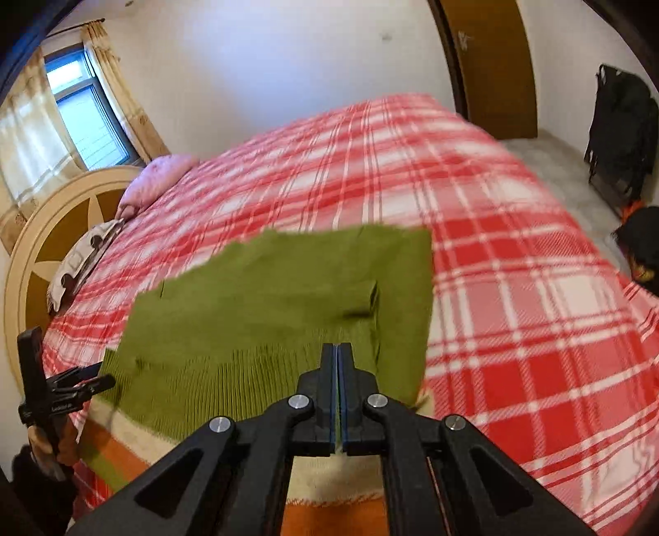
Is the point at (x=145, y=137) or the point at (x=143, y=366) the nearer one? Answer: point at (x=143, y=366)
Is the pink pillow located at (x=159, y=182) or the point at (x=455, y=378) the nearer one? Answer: point at (x=455, y=378)
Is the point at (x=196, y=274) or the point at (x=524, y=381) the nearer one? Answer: point at (x=524, y=381)
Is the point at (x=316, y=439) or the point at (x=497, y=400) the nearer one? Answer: point at (x=316, y=439)
